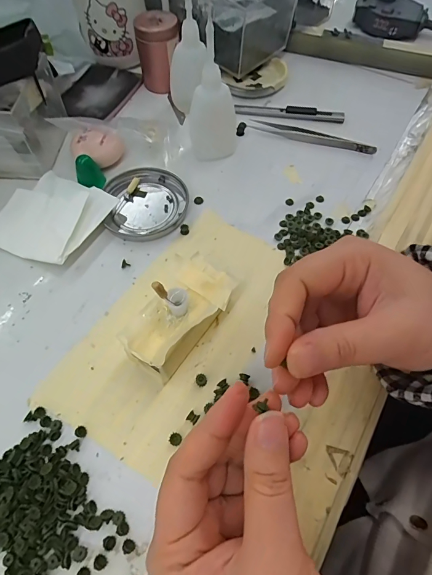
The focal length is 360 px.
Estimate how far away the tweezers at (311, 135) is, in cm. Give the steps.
Opposite edges: (247, 122), (376, 151)
Real size across the line of sight ≈ 13.2 cm
Apparent size = √((376 - 247)² + (151 - 122)²) = 132 px
Depth = focal length × real size / apparent size = 360 × 13.2 / 132 = 36.0 cm
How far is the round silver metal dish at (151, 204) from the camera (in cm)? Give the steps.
Opposite edges: (104, 190), (188, 190)
Real size across the line of sight ≈ 7.5 cm
Apparent size = 188 - 104 = 84 px
Depth = focal length × real size / apparent size = 360 × 7.5 / 84 = 32.1 cm
